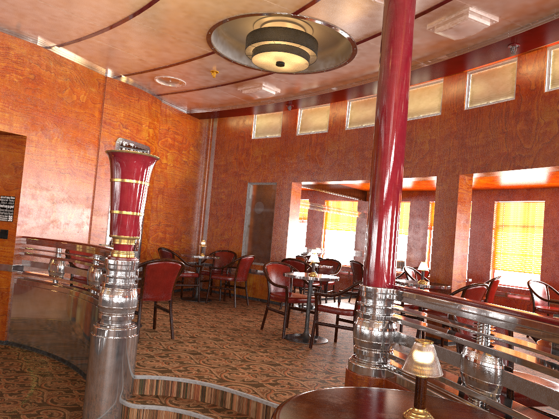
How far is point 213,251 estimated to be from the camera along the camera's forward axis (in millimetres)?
8972

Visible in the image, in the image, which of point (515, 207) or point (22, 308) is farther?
point (515, 207)

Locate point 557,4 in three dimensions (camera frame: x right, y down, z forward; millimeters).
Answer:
(2274, -1739, 3966)

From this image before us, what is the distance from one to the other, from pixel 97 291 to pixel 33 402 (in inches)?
44.8

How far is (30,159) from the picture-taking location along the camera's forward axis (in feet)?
19.0

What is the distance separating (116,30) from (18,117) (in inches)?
62.3

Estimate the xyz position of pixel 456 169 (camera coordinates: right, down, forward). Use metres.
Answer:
(2.15, -0.56, 5.88)

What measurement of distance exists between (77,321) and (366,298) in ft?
10.8

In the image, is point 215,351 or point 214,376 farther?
point 215,351

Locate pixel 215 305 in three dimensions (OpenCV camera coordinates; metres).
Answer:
(-0.97, 1.36, 7.41)

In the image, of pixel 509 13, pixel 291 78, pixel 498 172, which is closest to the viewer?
pixel 509 13

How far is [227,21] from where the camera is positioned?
4.78 m

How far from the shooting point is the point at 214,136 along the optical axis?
9.18m

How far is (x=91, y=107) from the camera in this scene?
6.58 m

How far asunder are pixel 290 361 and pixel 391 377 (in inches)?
64.2

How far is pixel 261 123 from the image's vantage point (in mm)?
8664

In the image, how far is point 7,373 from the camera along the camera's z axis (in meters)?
4.61

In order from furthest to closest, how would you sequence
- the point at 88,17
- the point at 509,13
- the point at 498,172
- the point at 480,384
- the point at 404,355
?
the point at 498,172 → the point at 88,17 → the point at 509,13 → the point at 404,355 → the point at 480,384

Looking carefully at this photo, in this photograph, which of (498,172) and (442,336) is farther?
(498,172)

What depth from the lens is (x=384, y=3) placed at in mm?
3169

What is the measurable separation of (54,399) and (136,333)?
1.20 meters

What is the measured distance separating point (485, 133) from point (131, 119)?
4837 millimetres

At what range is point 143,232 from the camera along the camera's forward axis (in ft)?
24.9
